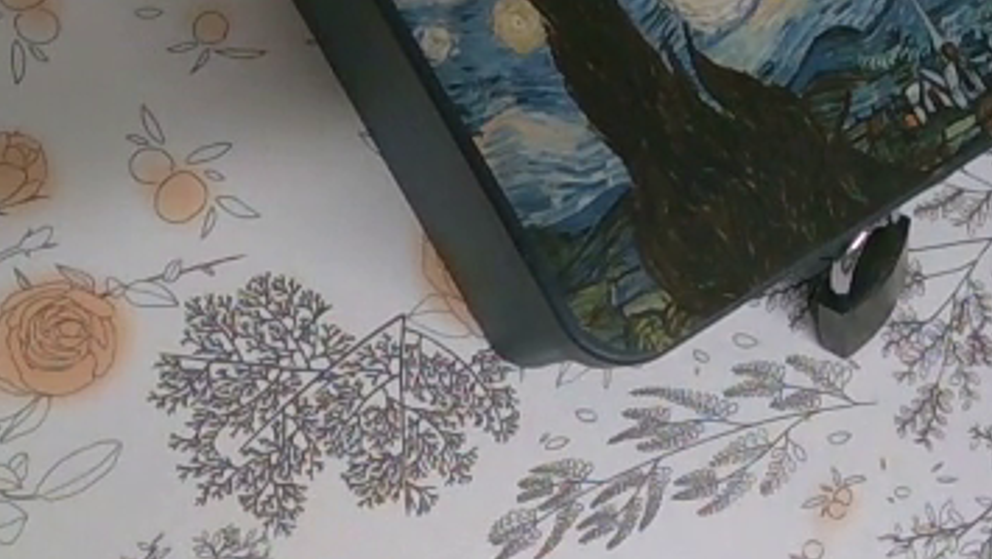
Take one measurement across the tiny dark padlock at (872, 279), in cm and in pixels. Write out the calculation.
Actual size ≈ 3.1 cm
Edges: (817, 335), (908, 244)
Apparent size = √((908 − 817)² + (335 − 244)²) = 129 px
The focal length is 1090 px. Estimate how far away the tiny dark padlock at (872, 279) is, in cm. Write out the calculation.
Distance from the camera = focal length × actual size / apparent size = 1090 × 3.1 / 129 = 26.2 cm
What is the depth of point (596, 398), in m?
0.276
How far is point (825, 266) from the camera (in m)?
0.288
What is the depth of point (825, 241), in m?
0.213
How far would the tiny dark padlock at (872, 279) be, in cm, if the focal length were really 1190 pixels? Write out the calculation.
Distance from the camera = focal length × actual size / apparent size = 1190 × 3.1 / 129 = 28.6 cm
